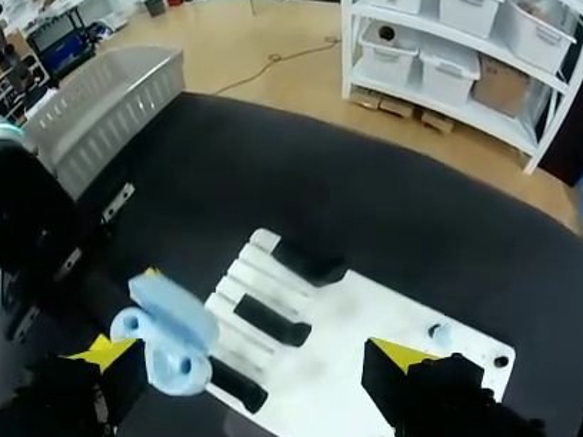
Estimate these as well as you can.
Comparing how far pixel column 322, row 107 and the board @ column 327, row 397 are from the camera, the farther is pixel column 322, row 107.
